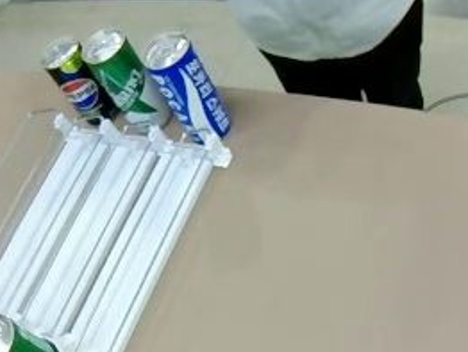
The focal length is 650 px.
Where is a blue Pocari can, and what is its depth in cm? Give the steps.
Position in the image: (175, 68)
Edges: (168, 99), (207, 77)
Apparent span = √((207 − 168)² + (99 − 77)²) = 45 px
True span ≈ 4.6 cm
Distance = focal length × true span / apparent span = 650 × 4.6 / 45 = 66.4 cm
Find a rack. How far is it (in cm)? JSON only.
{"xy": [97, 202], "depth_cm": 73.6}
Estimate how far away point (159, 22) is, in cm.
228.3
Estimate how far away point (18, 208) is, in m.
0.791
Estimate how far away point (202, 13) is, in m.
2.216
